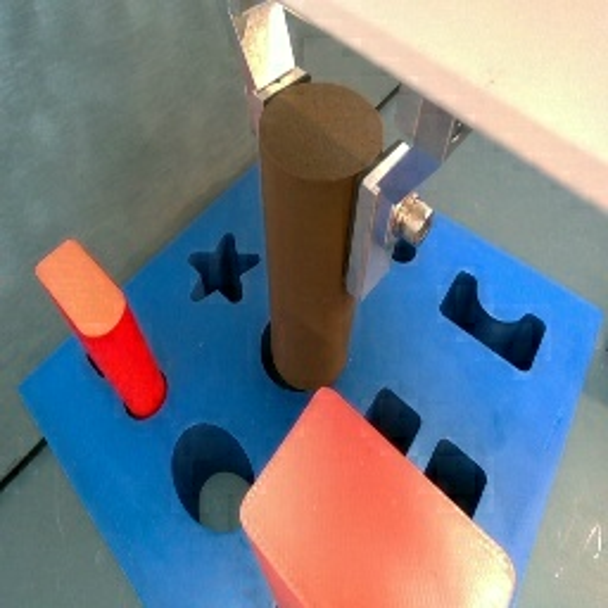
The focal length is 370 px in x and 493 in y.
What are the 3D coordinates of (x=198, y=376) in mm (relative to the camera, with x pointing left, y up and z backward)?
(52, -28, -196)

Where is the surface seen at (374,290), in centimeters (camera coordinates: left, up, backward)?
(-4.5, 0.7, -21.8)

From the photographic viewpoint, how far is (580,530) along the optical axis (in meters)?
0.198

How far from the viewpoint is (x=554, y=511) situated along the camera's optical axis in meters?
0.203

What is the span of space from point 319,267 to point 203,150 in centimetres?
19.8

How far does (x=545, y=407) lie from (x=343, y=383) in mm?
98

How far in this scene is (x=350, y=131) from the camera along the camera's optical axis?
0.116m

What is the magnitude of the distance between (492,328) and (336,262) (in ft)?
0.424

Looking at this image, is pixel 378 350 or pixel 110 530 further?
pixel 378 350

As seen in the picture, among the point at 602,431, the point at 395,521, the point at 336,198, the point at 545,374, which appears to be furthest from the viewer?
the point at 602,431

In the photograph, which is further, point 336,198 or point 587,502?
point 587,502

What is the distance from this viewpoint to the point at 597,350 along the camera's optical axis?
9.85 inches

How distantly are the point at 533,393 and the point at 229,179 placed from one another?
236mm

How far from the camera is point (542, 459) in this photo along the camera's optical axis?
6.58 inches

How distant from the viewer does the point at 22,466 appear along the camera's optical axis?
0.745ft

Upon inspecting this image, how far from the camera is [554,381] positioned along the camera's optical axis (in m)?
0.185

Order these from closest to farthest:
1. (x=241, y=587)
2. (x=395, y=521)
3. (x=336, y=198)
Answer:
(x=395, y=521)
(x=336, y=198)
(x=241, y=587)

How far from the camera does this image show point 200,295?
9.24 inches

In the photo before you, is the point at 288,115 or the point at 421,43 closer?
the point at 421,43

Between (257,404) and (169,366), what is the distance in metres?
0.052

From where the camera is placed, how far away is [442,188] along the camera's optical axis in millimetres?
336

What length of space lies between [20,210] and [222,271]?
0.407 feet

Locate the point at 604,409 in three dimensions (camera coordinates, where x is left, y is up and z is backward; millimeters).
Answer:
(-192, -48, -230)
